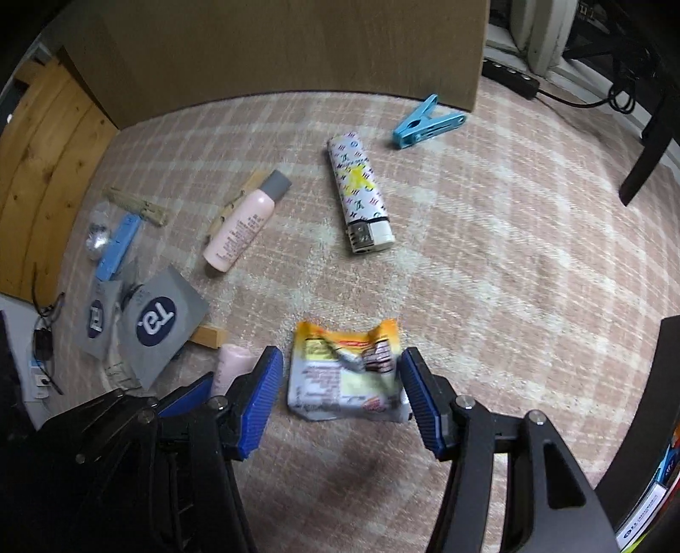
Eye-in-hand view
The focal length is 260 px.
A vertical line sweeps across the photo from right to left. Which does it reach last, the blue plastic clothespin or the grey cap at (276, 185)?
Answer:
the grey cap
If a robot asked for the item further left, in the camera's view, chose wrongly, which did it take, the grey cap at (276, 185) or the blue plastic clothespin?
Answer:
the blue plastic clothespin
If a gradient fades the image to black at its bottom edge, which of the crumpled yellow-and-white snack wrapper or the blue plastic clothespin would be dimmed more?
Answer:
the crumpled yellow-and-white snack wrapper
